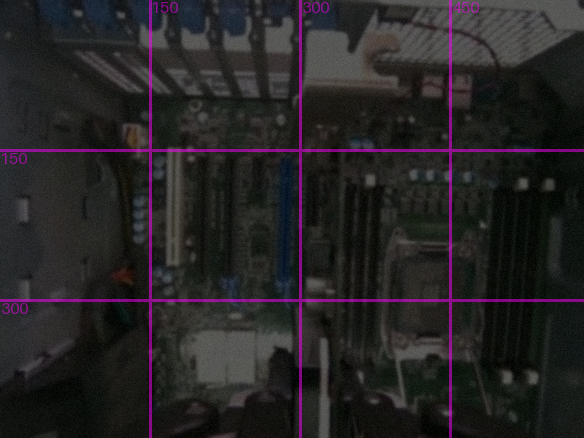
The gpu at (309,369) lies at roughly 12.5cm from the camera.
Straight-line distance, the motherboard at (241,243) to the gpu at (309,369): 19.8cm.
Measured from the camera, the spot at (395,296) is 32.0cm away.
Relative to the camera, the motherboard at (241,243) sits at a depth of 31.6cm.
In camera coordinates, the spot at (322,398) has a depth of 12.2cm.
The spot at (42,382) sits 19.0cm from the camera.
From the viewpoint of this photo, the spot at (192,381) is 31.9cm away.
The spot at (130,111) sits 31.1cm from the camera.
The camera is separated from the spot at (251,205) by 31.6cm.
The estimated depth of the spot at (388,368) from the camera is 32.1cm.
